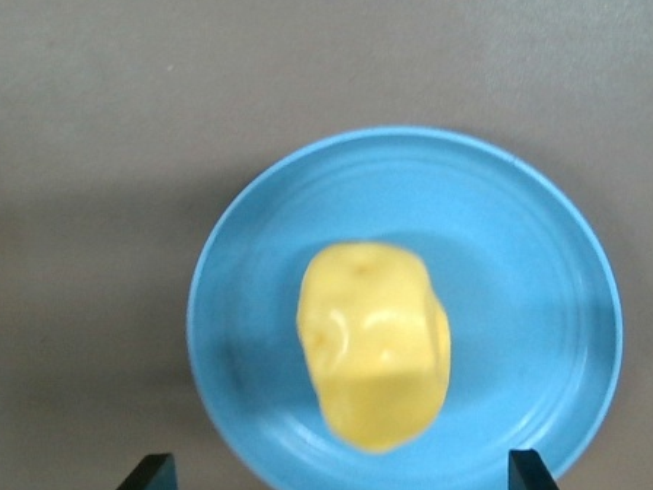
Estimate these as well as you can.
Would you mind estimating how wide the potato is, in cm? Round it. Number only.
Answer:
7
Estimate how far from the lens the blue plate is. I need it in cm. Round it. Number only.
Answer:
26
